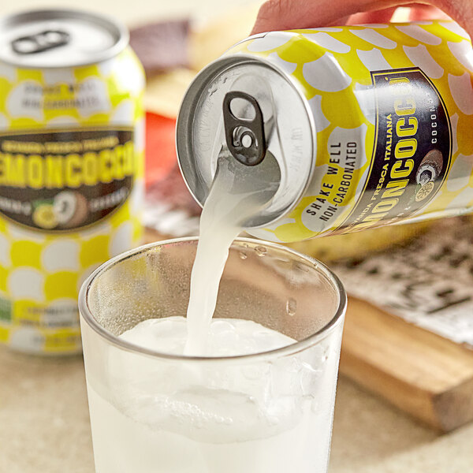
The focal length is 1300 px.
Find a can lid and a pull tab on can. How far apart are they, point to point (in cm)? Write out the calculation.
Can lid: pixel (276, 128), depth ≈ 40.0 cm
Pull tab on can: pixel (244, 130), depth ≈ 41.0 cm
Offset across the image ≈ 1.0 cm
Depth offset = 41.0 - 40.0 = 1.0 cm
Straight-line distance = √(offset across the image² + depth offset²) = √(1.0² + 1.0²) = 1.4 cm
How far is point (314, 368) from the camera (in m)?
0.40
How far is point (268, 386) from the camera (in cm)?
39.4
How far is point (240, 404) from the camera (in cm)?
40.0
